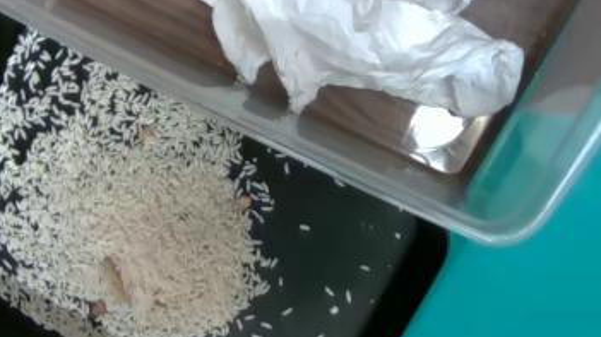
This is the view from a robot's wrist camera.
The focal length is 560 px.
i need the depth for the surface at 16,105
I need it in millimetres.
About 315mm.
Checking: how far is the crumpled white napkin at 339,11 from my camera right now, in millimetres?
Roughly 245mm.
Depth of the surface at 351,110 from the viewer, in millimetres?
Around 298mm.
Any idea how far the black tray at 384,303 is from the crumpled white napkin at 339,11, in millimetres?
Best guess: 158mm.
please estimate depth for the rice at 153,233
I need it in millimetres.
Somewhere near 312mm.
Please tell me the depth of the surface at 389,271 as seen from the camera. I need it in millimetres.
Maybe 307mm.
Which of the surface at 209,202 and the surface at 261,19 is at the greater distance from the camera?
That's the surface at 209,202.
